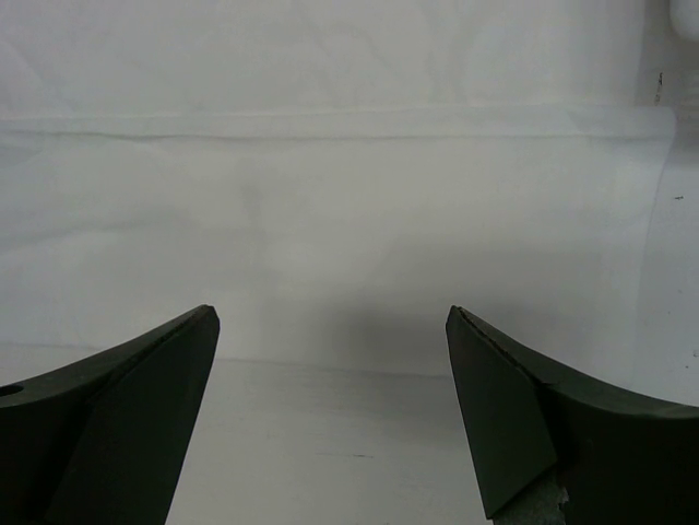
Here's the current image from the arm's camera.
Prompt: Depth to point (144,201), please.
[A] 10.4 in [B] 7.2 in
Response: [A]

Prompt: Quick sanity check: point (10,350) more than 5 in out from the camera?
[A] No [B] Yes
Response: [B]

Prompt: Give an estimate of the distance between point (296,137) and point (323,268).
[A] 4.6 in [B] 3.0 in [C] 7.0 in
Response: [B]

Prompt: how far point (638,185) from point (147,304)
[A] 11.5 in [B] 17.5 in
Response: [A]

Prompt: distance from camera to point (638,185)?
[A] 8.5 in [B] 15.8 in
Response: [A]

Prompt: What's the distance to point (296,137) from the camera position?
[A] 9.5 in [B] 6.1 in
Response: [A]

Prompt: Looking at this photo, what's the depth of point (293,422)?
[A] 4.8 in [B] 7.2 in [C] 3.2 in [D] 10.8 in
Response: [D]

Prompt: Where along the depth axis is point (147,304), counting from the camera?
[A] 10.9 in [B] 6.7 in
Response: [A]

